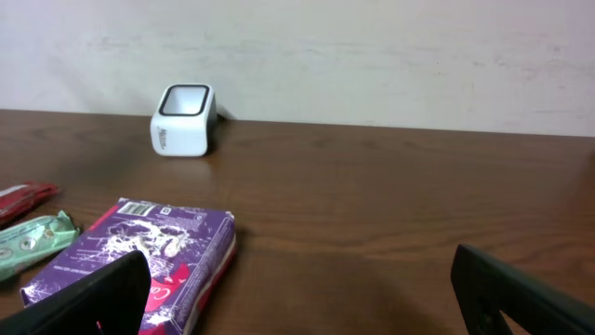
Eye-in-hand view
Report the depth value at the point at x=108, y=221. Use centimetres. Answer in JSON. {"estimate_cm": 27.0}
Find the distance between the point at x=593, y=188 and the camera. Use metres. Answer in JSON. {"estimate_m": 0.422}
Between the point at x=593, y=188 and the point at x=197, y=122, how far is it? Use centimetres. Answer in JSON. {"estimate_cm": 58.0}
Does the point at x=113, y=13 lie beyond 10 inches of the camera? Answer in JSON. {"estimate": true}
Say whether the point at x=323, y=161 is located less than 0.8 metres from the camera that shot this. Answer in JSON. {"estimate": true}
